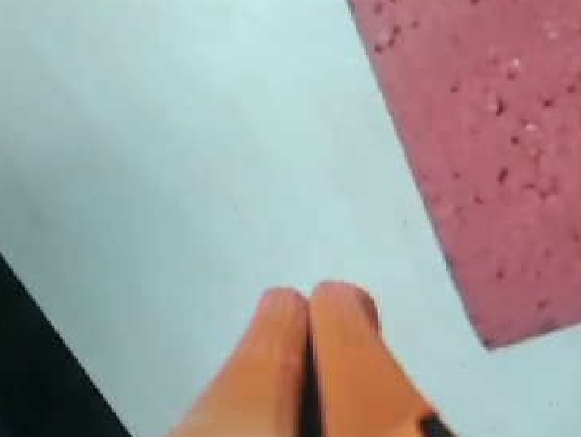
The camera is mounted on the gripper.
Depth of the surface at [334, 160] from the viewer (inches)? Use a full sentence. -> From the viewpoint of this photo, the surface at [334, 160] is 9.6 inches away.
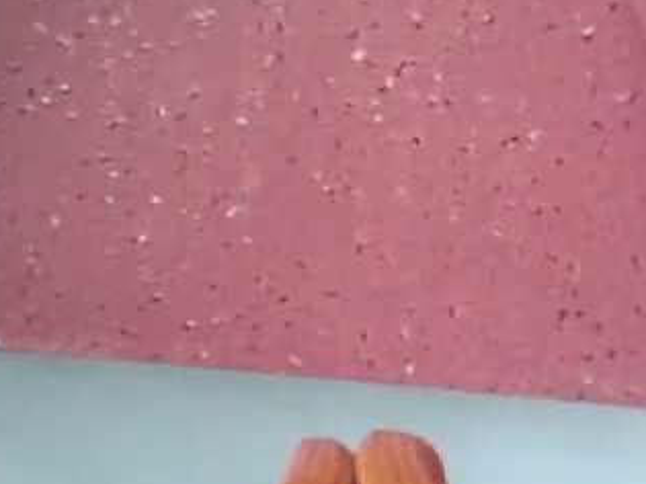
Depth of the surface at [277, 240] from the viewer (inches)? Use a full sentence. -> From the viewpoint of this photo, the surface at [277, 240] is 7.5 inches away.
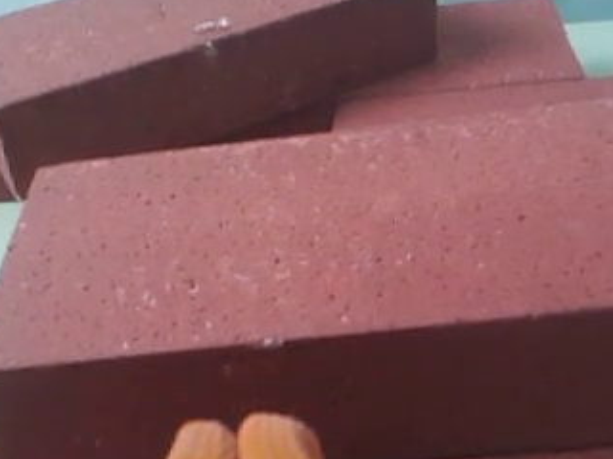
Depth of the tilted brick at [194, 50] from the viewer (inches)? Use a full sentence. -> From the viewpoint of this photo, the tilted brick at [194, 50] is 17.4 inches away.
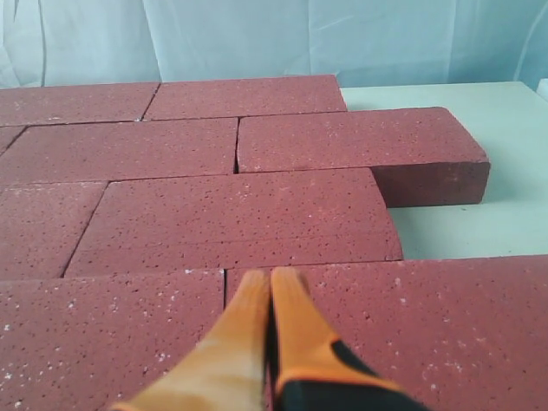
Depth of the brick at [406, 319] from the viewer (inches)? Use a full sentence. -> From the viewpoint of this photo, the brick at [406, 319] is 10.2 inches away.
